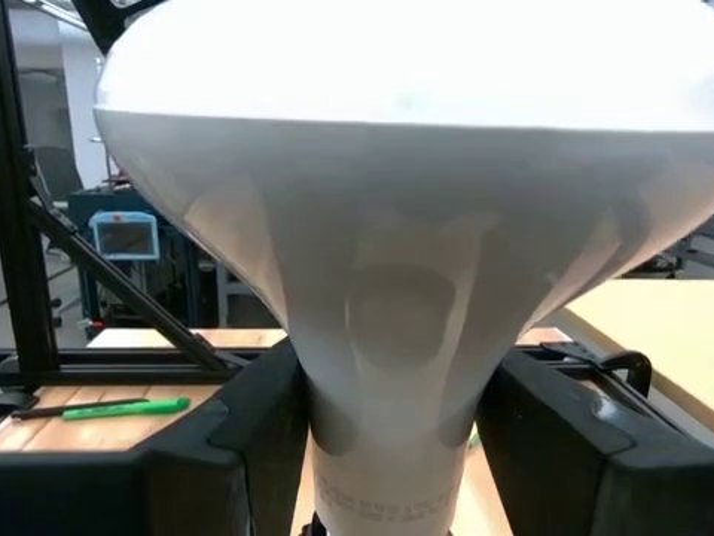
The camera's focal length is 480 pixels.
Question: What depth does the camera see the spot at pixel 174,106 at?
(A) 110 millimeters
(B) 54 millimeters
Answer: (B)

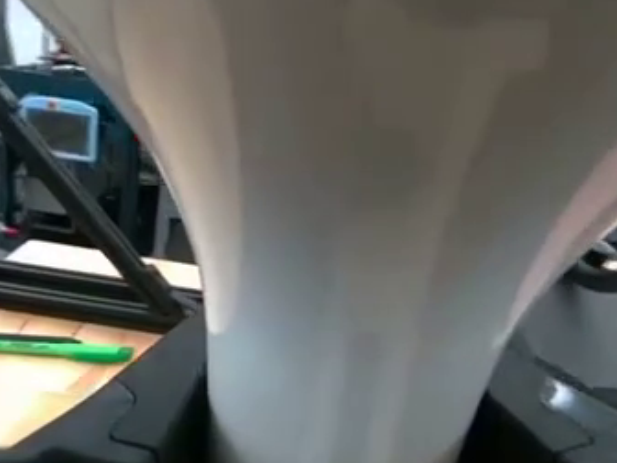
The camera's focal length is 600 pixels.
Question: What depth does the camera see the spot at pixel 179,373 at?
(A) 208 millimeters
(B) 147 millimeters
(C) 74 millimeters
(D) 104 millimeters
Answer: (C)

